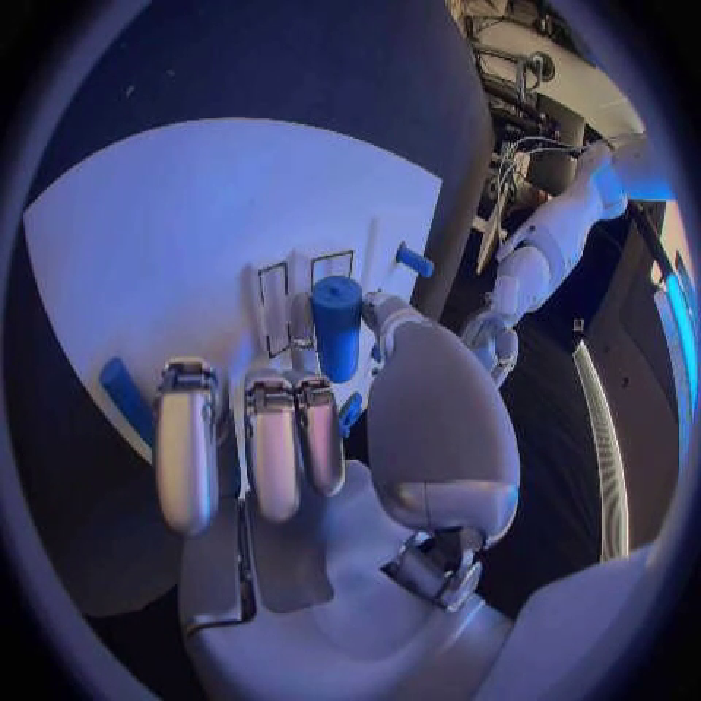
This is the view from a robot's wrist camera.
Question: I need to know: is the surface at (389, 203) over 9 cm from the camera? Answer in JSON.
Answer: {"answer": true}

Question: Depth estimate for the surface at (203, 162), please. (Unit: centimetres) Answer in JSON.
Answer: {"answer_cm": 6.2}

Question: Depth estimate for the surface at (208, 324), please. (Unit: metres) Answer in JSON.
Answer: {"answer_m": 0.100}

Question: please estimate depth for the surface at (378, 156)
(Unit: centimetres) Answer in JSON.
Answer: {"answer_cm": 13.9}

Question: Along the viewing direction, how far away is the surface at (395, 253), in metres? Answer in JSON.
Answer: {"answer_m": 0.221}

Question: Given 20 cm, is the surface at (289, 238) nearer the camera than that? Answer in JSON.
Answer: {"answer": true}

